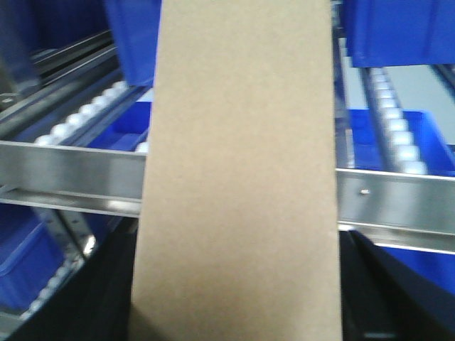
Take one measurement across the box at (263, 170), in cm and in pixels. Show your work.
True size ~ 5.0 cm
Edges: (146, 170), (335, 170)
Apparent size = 335 - 146 = 189 px
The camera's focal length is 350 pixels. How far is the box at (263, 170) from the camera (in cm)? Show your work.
Distance = focal length * true size / apparent size = 350 * 5.0 / 189 = 9.3 cm
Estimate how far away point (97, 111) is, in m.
0.629
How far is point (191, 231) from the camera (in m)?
0.091
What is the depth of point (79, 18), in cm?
90.3
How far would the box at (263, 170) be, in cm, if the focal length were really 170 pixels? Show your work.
Distance = focal length * true size / apparent size = 170 * 5.0 / 189 = 4.5 cm
